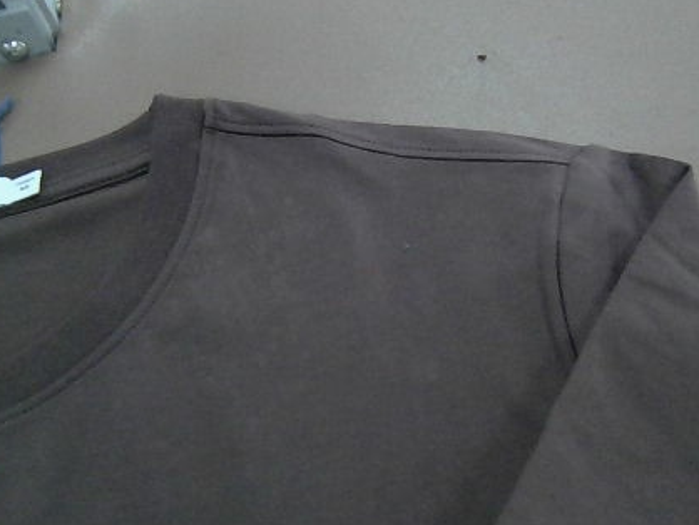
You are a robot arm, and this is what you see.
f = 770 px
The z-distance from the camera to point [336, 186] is 11 in.
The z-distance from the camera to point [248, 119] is 11 in.
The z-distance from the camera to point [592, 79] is 11 in.
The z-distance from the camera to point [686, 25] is 11 in.
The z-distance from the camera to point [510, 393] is 9 in.
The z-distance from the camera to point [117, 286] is 10 in.
